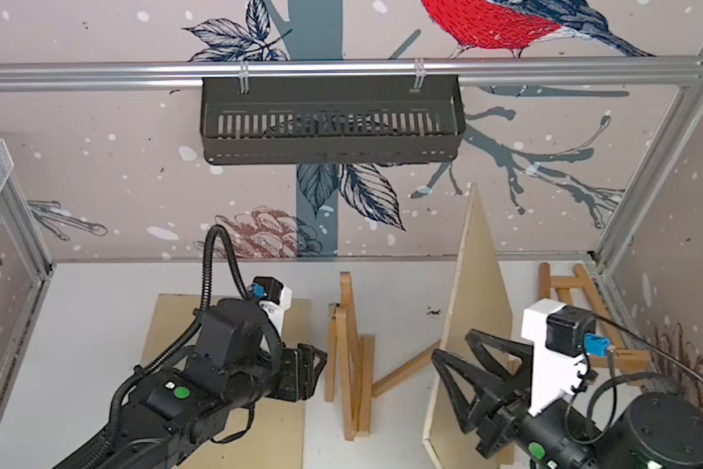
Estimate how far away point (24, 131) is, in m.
1.04
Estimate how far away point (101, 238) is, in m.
1.23
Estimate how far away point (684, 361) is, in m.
1.01
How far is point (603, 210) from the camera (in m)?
1.18
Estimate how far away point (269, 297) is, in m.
0.70
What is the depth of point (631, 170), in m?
1.11
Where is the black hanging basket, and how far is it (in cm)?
(388, 119), 95.4 cm
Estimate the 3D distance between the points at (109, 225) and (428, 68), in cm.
68.7
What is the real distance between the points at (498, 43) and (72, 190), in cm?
80.2
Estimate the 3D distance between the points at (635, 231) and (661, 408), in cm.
89.5
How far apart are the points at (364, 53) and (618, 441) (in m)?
0.74
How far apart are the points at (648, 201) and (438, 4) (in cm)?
56.7
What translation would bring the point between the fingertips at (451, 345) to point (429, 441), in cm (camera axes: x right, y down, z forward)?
-1.1, 10.5, 5.0
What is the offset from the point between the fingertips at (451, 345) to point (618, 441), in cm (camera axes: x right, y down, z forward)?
7.8, 6.0, -15.5
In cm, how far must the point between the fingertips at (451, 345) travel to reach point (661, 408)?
19.4
